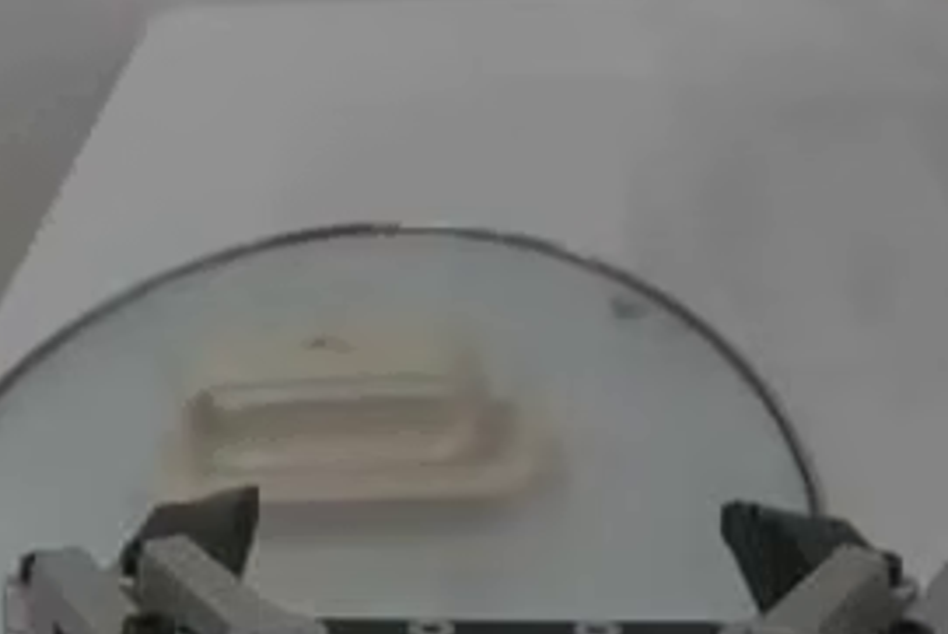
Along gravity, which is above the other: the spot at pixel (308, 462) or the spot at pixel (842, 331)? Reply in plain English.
It's the spot at pixel (308, 462).

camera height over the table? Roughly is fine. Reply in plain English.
It's 287 mm up.

